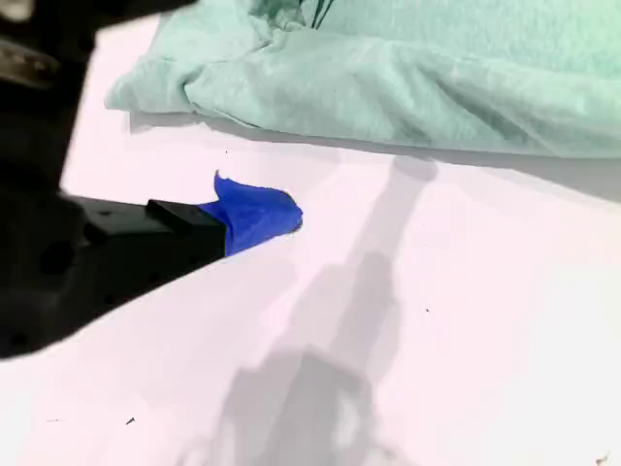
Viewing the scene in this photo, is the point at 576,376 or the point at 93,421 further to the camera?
the point at 93,421

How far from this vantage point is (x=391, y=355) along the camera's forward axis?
141mm

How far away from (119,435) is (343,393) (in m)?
0.111

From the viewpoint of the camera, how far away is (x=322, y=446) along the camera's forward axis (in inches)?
5.50

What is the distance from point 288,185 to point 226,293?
58 mm

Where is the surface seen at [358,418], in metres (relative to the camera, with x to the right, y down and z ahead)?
(0.016, 0.066, 0.138)

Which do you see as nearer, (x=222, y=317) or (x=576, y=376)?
(x=576, y=376)

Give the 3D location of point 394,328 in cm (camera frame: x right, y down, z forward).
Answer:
(3.0, 3.4, 14.4)

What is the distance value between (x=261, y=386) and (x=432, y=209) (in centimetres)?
10.0

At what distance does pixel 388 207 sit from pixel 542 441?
0.095m

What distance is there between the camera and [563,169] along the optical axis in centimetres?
13.6

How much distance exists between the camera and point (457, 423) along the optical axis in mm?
126

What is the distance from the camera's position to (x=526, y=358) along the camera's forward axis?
0.407 ft

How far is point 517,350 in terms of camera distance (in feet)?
0.413

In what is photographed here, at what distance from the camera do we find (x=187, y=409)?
16.7 cm

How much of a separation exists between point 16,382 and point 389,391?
21.1 cm

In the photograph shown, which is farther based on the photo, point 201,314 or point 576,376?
point 201,314

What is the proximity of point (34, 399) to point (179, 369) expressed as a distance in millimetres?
96

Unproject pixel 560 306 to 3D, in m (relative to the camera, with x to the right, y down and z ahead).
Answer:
(0.081, 0.022, 0.125)

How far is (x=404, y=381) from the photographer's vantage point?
0.137 metres

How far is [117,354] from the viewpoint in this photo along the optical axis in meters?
0.192
